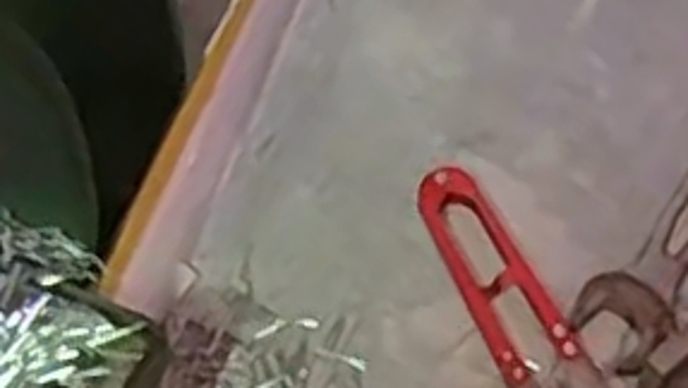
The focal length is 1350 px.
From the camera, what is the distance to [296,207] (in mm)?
456

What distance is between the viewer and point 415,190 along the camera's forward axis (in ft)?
1.488

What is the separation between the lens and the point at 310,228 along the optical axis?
452 millimetres

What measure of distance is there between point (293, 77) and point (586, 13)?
0.353ft

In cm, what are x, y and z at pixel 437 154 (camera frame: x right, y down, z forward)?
(3.2, -1.3, 46.0)

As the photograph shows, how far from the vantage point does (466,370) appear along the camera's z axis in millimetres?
423

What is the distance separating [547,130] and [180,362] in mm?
146

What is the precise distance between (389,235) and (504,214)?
0.040 m

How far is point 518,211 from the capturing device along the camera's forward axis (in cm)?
45.1

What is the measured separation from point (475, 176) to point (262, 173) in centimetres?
7.2

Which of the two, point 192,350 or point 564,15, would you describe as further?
point 564,15

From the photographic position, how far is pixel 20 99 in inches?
14.15

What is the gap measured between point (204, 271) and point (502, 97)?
118 millimetres

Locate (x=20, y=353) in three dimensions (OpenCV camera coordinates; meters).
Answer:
(-0.084, 0.042, 0.363)

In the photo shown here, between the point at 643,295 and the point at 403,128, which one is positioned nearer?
the point at 643,295

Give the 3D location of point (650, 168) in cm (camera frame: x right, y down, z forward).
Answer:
(10.4, -0.8, 45.3)

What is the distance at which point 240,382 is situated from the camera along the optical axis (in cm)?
42.9

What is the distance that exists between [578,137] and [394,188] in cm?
6.6

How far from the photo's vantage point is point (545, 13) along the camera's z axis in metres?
0.481

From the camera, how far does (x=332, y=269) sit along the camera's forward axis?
0.443 m
